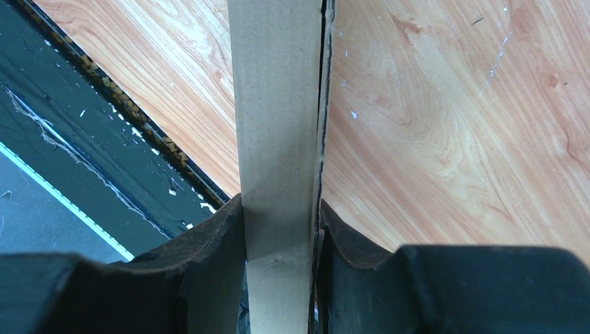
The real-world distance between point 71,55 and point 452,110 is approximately 31.5 cm.
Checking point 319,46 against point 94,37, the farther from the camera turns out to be point 94,37.
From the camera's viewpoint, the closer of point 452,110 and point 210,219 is point 210,219.
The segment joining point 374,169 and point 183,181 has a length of 17.7 cm.
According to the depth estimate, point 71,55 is 24.9 cm from the camera.
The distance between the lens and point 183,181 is 28.4 cm.
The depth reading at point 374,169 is 25.4 cm.
